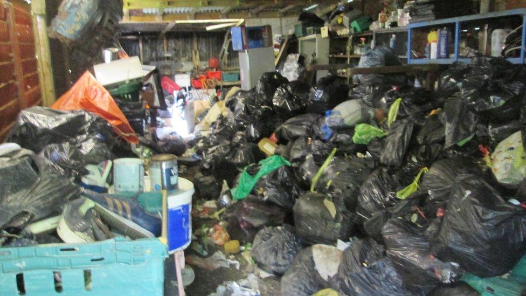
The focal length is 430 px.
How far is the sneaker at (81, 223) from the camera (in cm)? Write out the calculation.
Opposite edges: (57, 234), (113, 234)
Actual span across the line of sight: about 17.8 cm
Span in pixels = 113 - 57 = 56 px
Distance from the camera = focal length * actual span / span in pixels = 430 * 17.8 / 56 = 136.7 cm
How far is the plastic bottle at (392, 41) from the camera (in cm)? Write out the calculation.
Opposite edges: (393, 34), (392, 48)
Actual span across the line of sight: about 19.9 cm
Span in pixels = sqrt((393 - 392)^2 + (48 - 34)^2) = 14 px
Distance from the camera = focal length * actual span / span in pixels = 430 * 19.9 / 14 = 611.2 cm
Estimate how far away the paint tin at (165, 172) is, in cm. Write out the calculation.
Opposite edges: (169, 153), (169, 191)
Actual span across the line of sight: about 19.0 cm
Span in pixels = 191 - 153 = 38 px
Distance from the camera = focal length * actual span / span in pixels = 430 * 19.0 / 38 = 215.0 cm
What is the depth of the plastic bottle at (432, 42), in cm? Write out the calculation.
Opposite edges: (432, 30), (432, 59)
Actual span across the line of sight: about 30.4 cm
Span in pixels = 59 - 30 = 29 px
Distance from the camera = focal length * actual span / span in pixels = 430 * 30.4 / 29 = 450.8 cm
